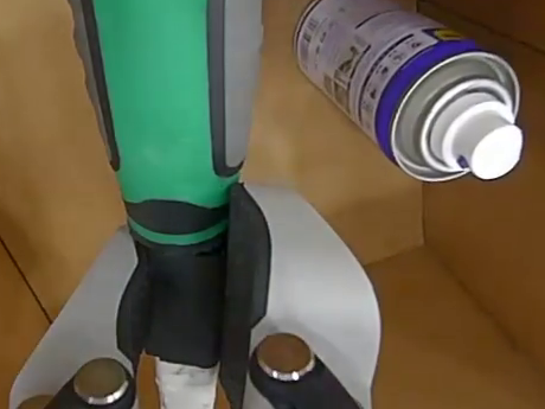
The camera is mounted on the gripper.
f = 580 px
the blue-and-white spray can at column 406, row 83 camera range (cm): 18
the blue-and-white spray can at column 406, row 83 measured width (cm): 5
